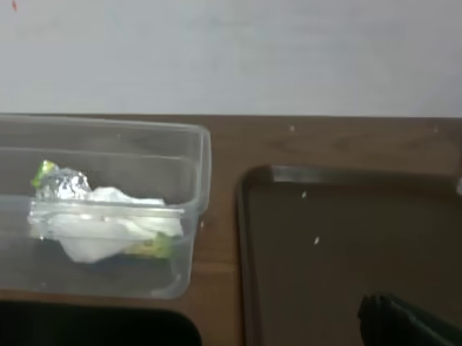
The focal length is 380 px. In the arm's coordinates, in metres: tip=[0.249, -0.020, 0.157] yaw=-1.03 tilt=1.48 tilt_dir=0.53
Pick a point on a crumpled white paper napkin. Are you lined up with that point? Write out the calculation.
Crumpled white paper napkin: at (112, 228)
Spot straight below the gripper: below the picture
Offset right in the picture ~ -0.043 m
Offset up in the picture ~ 0.142 m
Picture right, in the arm's axes = (cos(yaw), sin(yaw)) = (cos(-1.03), sin(-1.03)) = (0.515, -0.857)
Picture up, in the arm's axes = (-sin(yaw), cos(yaw)) = (0.857, 0.515)
Move = offset right * picture right + offset up * picture up = -0.043 * (0.515, -0.857) + 0.142 * (0.857, 0.515) = (0.100, 0.110) m
New position = tip + move = (0.249, -0.020) + (0.100, 0.110) = (0.349, 0.090) m
Length of the move = sqrt(0.100**2 + 0.110**2) = 0.149 m
Lined up (within 0.02 m)? 0.149 >= 0.02, so no
